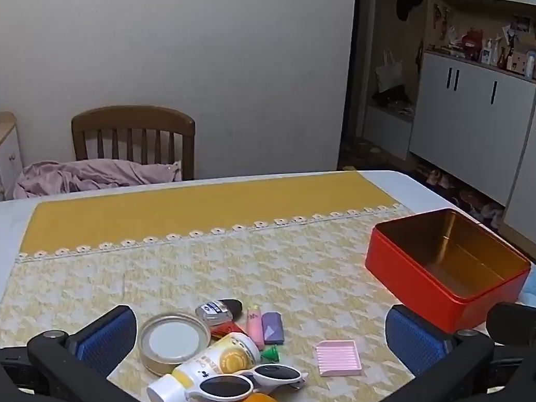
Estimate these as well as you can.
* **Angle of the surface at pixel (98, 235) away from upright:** 90 degrees
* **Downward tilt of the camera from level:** 27 degrees
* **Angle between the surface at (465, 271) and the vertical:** 54 degrees
